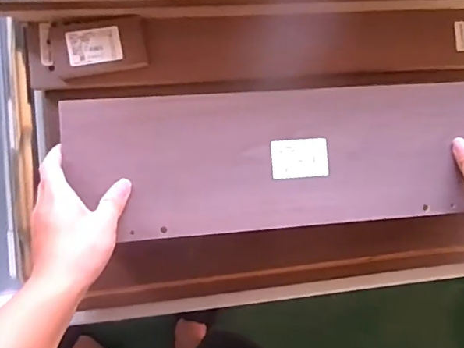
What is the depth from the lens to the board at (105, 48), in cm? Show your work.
Edges: (51, 54), (144, 41)
Actual span parallel to the image plane ≈ 11.2 cm
Apparent span = sqrt((144 - 51)^2 + (54 - 41)^2) = 94 px
Focal length ≈ 500 px
Distance = focal length * actual span / apparent span = 500 * 11.2 / 94 = 59.6 cm
